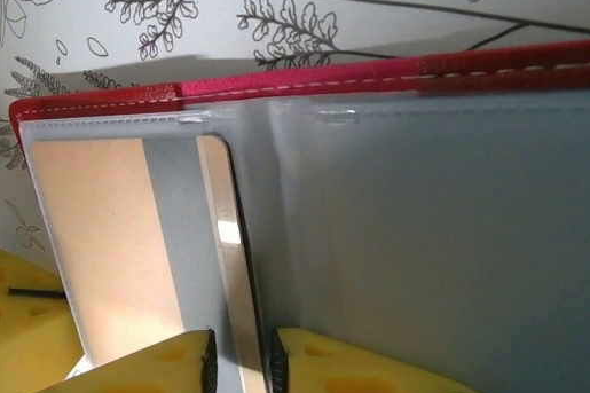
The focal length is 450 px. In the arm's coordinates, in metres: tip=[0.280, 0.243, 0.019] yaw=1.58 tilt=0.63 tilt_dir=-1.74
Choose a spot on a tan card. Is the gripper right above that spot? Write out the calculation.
Tan card: pixel (99, 236)
Where the gripper would land: (245, 348)
Error right in the image: about -0.038 m
Error up in the image: about 0.018 m
Image right, in the arm's axes = (cos(yaw), sin(yaw)) = (cos(1.58), sin(1.58)) = (-0.009, 1.000)
Image up, in the arm's axes = (-sin(yaw), cos(yaw)) = (-1.000, -0.009)
Move = error right * image right + error up * image up = -0.038 * (-0.009, 1.000) + 0.018 * (-1.000, -0.009) = (-0.018, -0.038) m
New position = tip + move = (0.280, 0.243) + (-0.018, -0.038) = (0.262, 0.205) m
Length of the move = sqrt((-0.018)^2 + (-0.038)^2) = 0.042 m
Lined up (within 0.02 m)? 0.042 >= 0.02, so no
